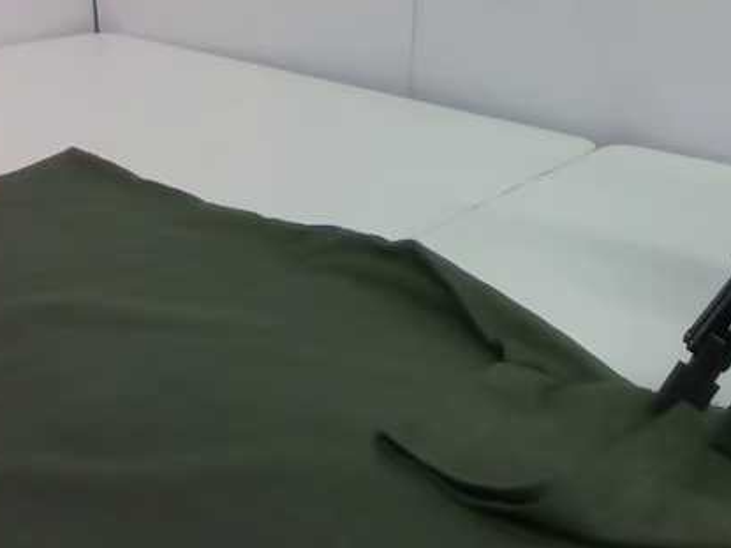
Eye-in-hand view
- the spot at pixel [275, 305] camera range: 55.0 cm.
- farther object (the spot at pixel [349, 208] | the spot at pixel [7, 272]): The spot at pixel [349, 208].
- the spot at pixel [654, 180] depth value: 78.2 cm.
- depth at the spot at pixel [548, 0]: 88.6 cm.
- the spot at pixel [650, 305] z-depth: 57.3 cm.
